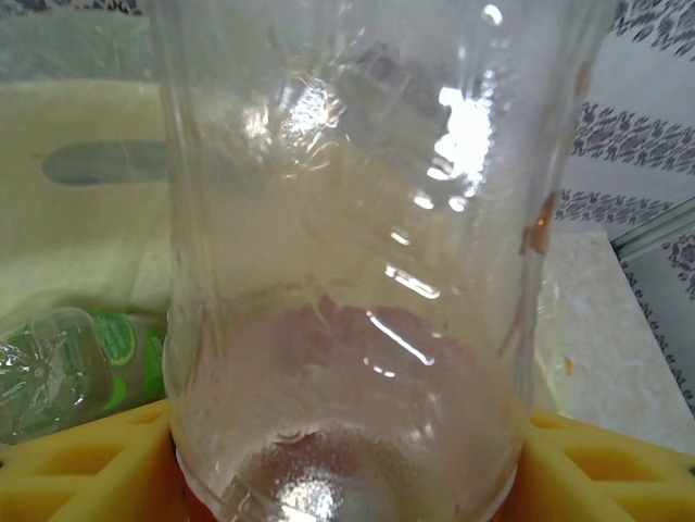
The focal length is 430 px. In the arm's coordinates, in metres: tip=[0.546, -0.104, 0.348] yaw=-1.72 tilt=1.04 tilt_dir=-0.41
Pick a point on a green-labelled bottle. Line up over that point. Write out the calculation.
Green-labelled bottle: pixel (65, 364)
Where the gripper would land: (186, 489)
Offset right in the picture ≈ -0.085 m
Offset up in the picture ≈ 0.046 m
Picture right, in the arm's axes = (cos(yaw), sin(yaw)) = (cos(-1.72), sin(-1.72)) = (-0.149, -0.989)
Picture up, in the arm's axes = (-sin(yaw), cos(yaw)) = (0.989, -0.149)
Move = offset right × picture right + offset up × picture up = -0.085 × (-0.149, -0.989) + 0.046 × (0.989, -0.149) = (0.058, 0.077) m
Target = tip + move = (0.546, -0.104) + (0.058, 0.077) = (0.604, -0.027) m
Distance to move = √(0.058² + 0.077²) = 0.096 m
Lined up before the move (within 0.02 m)? 0.096 ≥ 0.02, so no
